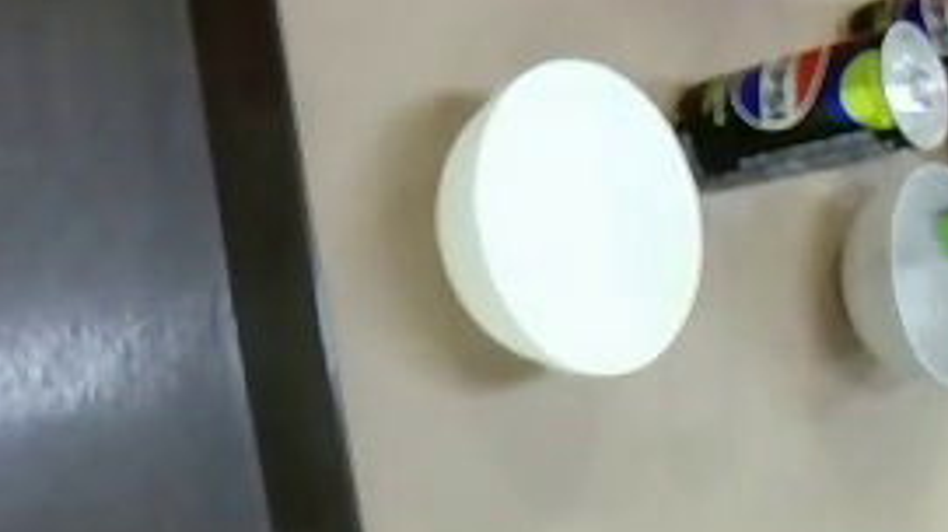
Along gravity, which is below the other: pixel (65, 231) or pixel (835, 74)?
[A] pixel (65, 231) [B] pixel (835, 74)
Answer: A
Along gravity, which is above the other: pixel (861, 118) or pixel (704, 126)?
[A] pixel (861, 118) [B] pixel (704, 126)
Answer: A
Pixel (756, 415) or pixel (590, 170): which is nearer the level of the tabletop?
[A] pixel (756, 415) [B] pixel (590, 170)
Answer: A
